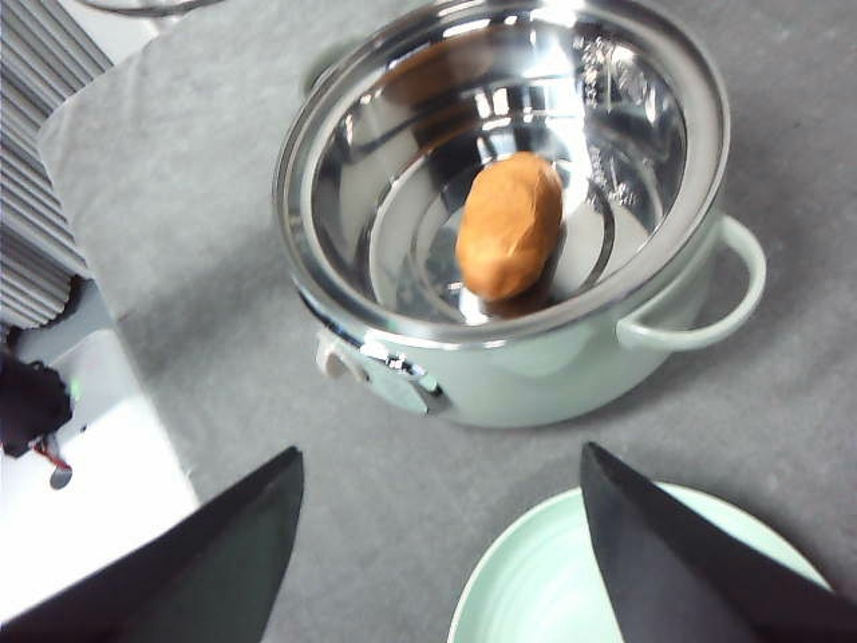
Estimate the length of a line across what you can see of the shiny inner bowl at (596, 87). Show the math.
Physical size ≈ 23.5 cm
Edges: (282, 208), (724, 105)
Apparent size = √((724 - 282)² + (208 - 105)²) = 454 px
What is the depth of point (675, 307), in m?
0.283
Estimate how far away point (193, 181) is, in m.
0.571
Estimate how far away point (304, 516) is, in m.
0.399
